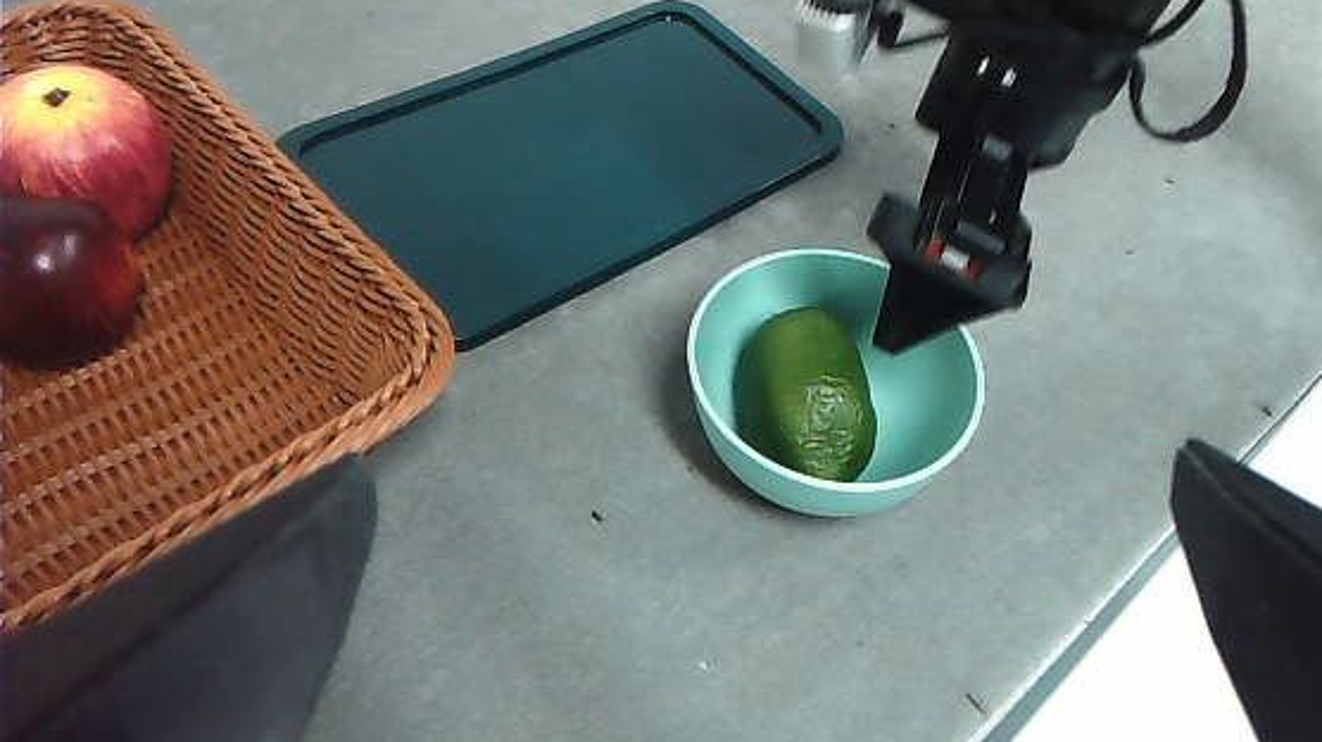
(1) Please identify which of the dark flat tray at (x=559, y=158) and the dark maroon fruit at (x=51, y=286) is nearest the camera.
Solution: the dark maroon fruit
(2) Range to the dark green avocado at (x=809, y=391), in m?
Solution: 0.427 m
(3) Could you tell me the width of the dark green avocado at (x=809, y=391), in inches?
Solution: 1.9 in
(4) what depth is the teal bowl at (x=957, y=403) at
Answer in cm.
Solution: 44.0 cm
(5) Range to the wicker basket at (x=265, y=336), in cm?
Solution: 45.0 cm
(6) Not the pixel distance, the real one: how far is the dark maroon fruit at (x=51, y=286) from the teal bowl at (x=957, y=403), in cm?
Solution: 34.5 cm
